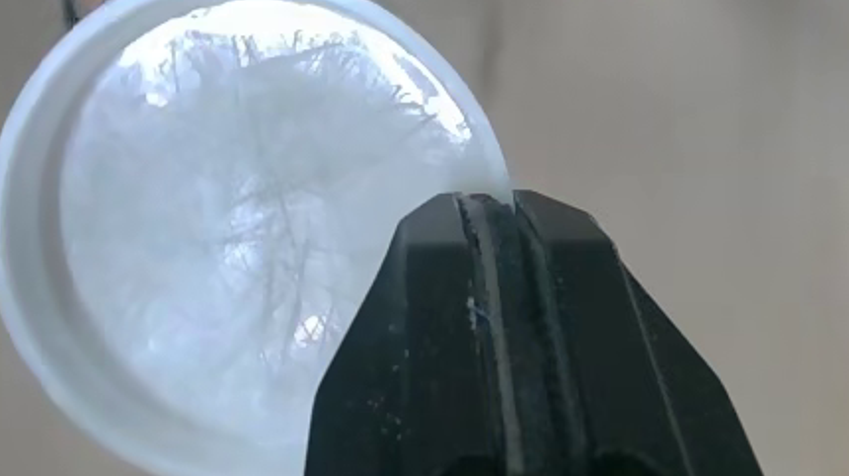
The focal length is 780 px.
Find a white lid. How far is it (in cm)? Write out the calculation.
Location: (216, 155)
Edge pixels: (70, 415), (369, 2)
Apparent size = sqrt((369 - 70)^2 + (415 - 2)^2) = 510 px
Real size ≈ 6.7 cm
Depth = focal length * real size / apparent size = 780 * 6.7 / 510 = 10.2 cm
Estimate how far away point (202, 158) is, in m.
0.110
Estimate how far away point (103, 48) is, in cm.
10.2
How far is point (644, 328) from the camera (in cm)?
6.9
